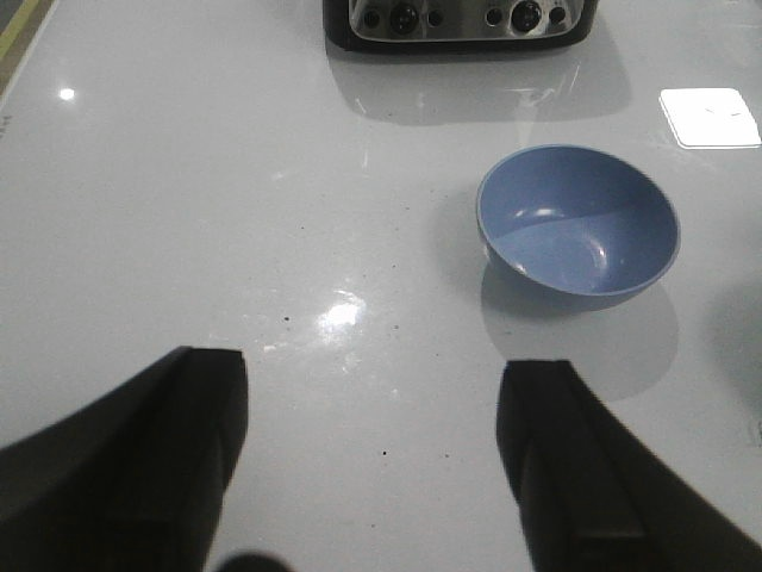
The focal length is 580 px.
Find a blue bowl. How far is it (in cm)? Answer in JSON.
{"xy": [578, 227], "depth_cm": 45.6}
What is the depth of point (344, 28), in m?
0.566
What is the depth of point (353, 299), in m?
0.424
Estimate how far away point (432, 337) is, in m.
0.405
